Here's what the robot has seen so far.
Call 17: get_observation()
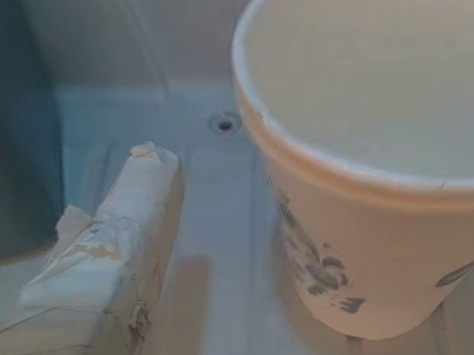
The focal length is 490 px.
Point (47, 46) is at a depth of 11.9 inches.
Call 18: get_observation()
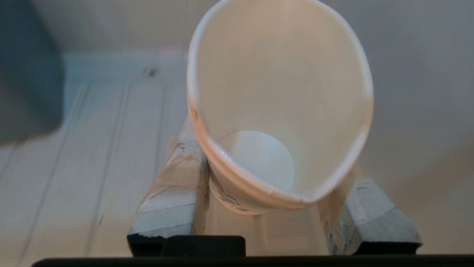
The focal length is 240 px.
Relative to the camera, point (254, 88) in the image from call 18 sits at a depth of 5.8 inches.
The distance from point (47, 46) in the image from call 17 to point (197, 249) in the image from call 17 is 5.8 inches.
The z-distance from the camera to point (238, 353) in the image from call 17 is 8.8 inches.
